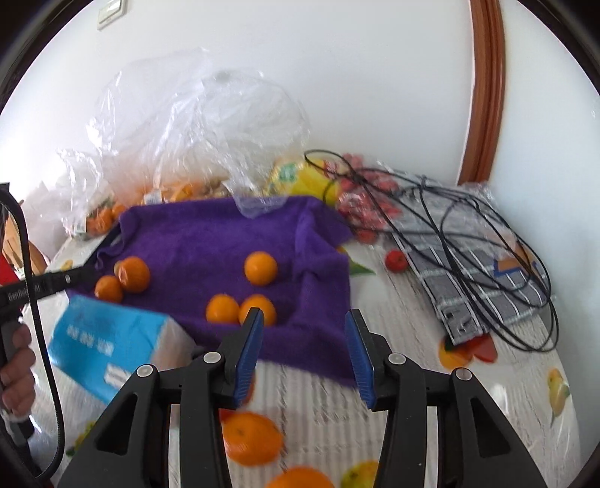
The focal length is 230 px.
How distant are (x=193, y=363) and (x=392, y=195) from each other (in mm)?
318

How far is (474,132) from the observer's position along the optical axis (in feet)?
1.149

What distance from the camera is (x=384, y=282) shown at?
0.792 ft

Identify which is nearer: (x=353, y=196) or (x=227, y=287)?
(x=227, y=287)

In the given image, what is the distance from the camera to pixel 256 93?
0.190m

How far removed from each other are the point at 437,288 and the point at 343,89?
0.370 meters

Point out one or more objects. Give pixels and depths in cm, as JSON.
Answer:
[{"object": "grey striped cloth", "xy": [469, 270], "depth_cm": 22.9}]

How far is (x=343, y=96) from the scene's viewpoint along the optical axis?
0.352 meters

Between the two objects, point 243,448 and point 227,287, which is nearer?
point 243,448

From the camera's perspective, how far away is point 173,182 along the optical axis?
324 millimetres

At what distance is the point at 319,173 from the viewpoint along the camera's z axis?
352mm

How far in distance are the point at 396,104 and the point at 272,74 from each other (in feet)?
0.792

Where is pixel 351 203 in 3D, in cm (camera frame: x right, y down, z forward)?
(6.5, -7.1, 30.8)

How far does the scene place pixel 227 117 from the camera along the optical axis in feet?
0.743

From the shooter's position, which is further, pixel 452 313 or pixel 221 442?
pixel 452 313

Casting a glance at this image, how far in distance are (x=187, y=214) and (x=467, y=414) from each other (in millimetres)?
388

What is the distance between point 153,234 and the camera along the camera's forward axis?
0.319m

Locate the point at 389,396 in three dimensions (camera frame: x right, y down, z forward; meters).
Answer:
(0.028, 0.046, 0.062)
